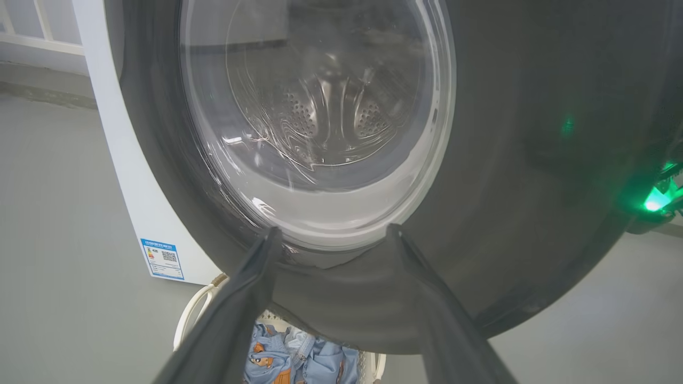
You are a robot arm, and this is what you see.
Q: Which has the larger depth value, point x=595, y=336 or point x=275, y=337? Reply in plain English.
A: Given point x=595, y=336 and point x=275, y=337, the farther one from the lens is point x=595, y=336.
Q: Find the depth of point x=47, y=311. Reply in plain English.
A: From the look of it, point x=47, y=311 is 44.7 centimetres from the camera.
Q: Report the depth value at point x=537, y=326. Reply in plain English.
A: From the look of it, point x=537, y=326 is 64.3 centimetres from the camera.
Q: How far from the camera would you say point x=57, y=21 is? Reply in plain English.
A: Measured from the camera, point x=57, y=21 is 82.3 centimetres away.
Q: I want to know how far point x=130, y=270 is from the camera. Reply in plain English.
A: In camera coordinates, point x=130, y=270 has a depth of 55.0 centimetres.
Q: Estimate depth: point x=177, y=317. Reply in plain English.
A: Along the camera's viewing axis, point x=177, y=317 is 49.5 centimetres out.
